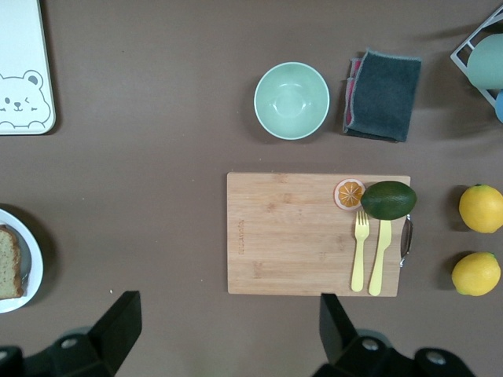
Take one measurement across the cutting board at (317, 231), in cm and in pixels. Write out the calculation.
Actual span ≈ 23.7 cm
Edge pixels: (317, 294), (318, 174)
Span in the image = √((318 − 317)² + (294 − 174)²) = 120 px
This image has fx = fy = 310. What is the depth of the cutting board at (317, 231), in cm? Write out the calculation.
Depth = focal length × actual span ÷ span in the image = 310 × 23.7 ÷ 120 = 61.2 cm
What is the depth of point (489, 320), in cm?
60.6
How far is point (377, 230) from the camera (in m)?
0.56
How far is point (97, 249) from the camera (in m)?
0.60
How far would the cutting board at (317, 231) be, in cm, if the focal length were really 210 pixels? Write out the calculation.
Depth = focal length × actual span ÷ span in the image = 210 × 23.7 ÷ 120 = 41.5 cm
